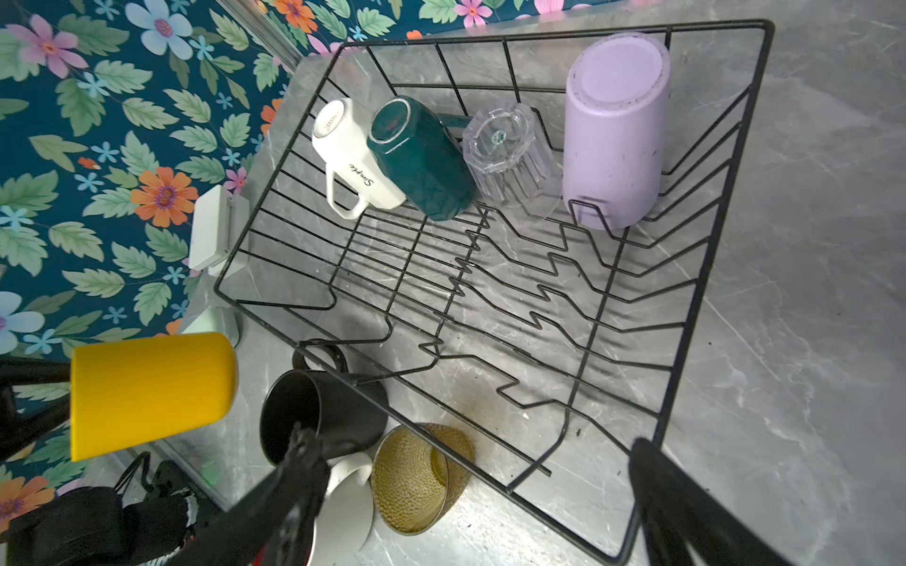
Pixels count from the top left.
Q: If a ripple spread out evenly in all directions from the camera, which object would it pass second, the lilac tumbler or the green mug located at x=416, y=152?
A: The green mug
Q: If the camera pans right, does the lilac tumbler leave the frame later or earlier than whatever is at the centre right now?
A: Later
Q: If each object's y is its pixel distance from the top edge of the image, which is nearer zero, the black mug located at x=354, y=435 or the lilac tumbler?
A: The lilac tumbler
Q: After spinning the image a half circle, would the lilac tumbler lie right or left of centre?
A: Left
